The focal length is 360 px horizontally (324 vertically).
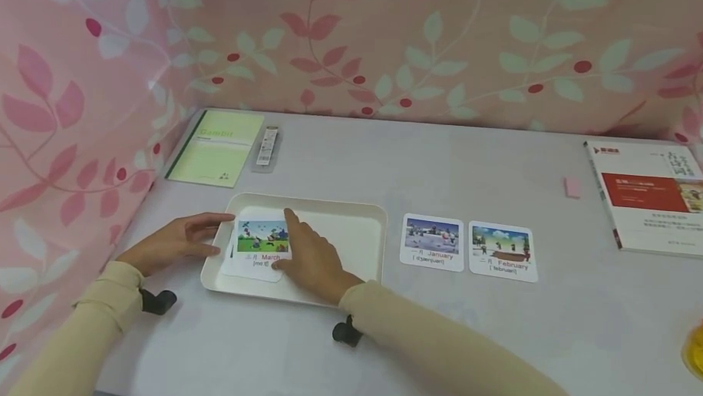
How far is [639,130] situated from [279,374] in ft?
2.66

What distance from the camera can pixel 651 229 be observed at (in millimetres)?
603

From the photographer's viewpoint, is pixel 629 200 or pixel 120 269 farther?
pixel 629 200

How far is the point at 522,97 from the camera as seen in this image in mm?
680

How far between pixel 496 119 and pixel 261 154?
1.584 feet

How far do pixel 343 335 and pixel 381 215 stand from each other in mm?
215

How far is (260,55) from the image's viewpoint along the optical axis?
645mm

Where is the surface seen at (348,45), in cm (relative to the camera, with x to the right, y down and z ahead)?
(-0.5, -28.4, 58.3)

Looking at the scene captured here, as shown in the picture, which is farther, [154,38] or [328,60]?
[328,60]

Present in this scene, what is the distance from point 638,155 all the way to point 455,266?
1.394 feet

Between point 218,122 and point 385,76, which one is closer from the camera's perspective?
point 385,76

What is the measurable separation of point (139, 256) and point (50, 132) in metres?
0.21

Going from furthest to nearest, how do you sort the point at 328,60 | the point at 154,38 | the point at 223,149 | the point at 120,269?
the point at 223,149 → the point at 328,60 → the point at 154,38 → the point at 120,269

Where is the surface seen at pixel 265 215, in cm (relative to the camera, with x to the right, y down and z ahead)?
(-14.2, 3.2, 59.0)

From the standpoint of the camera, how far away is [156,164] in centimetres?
67.3

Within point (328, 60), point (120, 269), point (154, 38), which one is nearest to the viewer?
point (120, 269)

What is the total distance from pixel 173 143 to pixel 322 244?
0.44m

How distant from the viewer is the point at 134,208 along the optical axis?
2.015 ft

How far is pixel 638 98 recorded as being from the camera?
64.0cm

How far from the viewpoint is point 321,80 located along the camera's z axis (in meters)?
0.67

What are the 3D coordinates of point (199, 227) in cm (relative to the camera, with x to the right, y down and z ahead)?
(-24.9, 5.3, 57.9)

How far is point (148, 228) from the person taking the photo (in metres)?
0.62

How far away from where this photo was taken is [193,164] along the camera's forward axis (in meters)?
0.69
